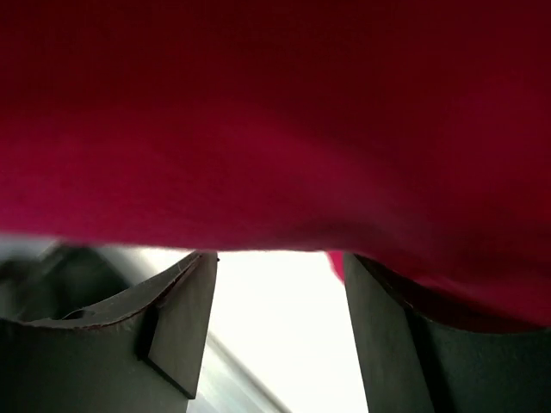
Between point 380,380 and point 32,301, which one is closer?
point 380,380

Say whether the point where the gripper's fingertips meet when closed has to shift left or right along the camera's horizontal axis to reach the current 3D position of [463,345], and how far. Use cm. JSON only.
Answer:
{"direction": "right", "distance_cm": 2.9}

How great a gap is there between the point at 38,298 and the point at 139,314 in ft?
1.059

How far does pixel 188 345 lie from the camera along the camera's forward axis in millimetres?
105

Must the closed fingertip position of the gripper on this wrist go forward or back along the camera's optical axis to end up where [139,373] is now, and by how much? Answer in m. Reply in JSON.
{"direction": "back", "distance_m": 0.079}

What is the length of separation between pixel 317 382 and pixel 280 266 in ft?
0.371

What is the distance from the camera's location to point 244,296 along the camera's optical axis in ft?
1.130

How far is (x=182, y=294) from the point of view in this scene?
9.9cm

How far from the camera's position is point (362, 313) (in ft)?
0.380

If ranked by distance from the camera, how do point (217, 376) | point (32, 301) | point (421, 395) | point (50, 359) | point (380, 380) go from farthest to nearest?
1. point (217, 376)
2. point (32, 301)
3. point (380, 380)
4. point (421, 395)
5. point (50, 359)

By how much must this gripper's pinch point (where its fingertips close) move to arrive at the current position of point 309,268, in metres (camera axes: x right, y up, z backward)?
(0.026, -0.035, -0.165)

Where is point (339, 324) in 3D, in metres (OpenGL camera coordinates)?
(0.051, -0.102, -0.304)

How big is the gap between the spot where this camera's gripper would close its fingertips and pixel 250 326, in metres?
0.219

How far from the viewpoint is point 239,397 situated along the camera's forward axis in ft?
1.130

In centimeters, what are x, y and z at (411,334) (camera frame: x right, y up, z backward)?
(2.8, -2.6, -7.3)

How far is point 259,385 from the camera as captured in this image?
339 millimetres

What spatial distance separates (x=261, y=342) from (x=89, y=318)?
29.0 cm

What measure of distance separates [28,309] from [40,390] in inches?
13.18

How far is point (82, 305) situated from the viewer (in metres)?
0.362

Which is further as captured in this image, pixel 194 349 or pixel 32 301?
pixel 32 301

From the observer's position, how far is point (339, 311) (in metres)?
0.304

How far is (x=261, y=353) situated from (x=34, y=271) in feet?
0.752

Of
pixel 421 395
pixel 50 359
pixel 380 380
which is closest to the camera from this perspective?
pixel 50 359

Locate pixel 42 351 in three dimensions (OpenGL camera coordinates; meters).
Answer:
(-0.033, -0.019, -0.047)

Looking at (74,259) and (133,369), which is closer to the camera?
(133,369)

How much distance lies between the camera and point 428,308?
7.8 centimetres

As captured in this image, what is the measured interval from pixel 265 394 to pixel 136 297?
298mm
